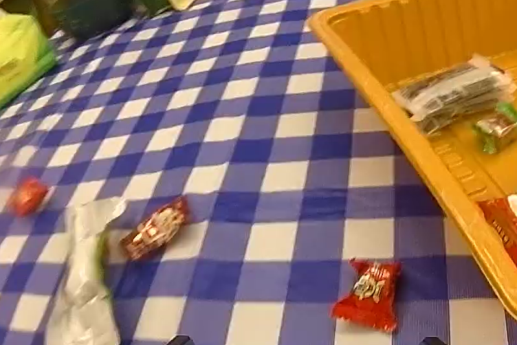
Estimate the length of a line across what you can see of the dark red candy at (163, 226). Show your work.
Physical span ≈ 5.0 cm
Opposite edges: (126, 256), (188, 207)
Apparent span = √((188 − 126)² + (256 − 207)²) = 79 px
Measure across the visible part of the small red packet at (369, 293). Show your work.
Physical span ≈ 3.3 cm
Opposite edges: (362, 328), (377, 262)
Apparent span = √((377 − 362)² + (328 − 262)²) = 68 px
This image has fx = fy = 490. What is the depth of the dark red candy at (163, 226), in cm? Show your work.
Distance = focal length × physical span / apparent span = 490 × 5.0 / 79 = 31.0 cm
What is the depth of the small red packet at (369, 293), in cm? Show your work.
Distance = focal length × physical span / apparent span = 490 × 3.3 / 68 = 23.8 cm
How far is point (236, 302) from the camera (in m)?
0.263
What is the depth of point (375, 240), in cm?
27.1
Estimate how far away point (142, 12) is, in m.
0.613
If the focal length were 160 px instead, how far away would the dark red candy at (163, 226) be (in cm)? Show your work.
Distance = focal length × physical span / apparent span = 160 × 5.0 / 79 = 10.1 cm
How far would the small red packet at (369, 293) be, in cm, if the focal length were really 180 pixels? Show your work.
Distance = focal length × physical span / apparent span = 180 × 3.3 / 68 = 8.7 cm
